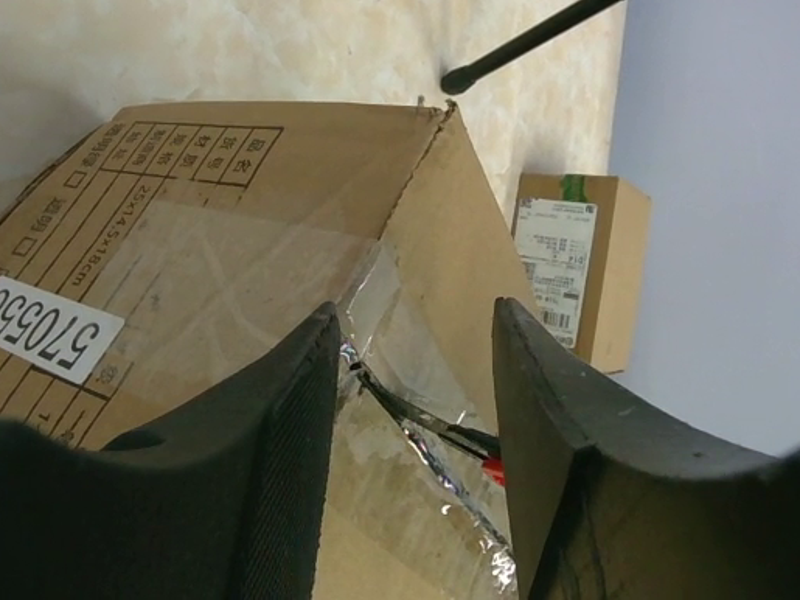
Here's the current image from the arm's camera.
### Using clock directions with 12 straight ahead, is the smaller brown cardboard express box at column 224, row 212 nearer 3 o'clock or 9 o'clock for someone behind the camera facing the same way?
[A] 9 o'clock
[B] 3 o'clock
A

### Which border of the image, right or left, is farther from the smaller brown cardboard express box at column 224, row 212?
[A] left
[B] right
B

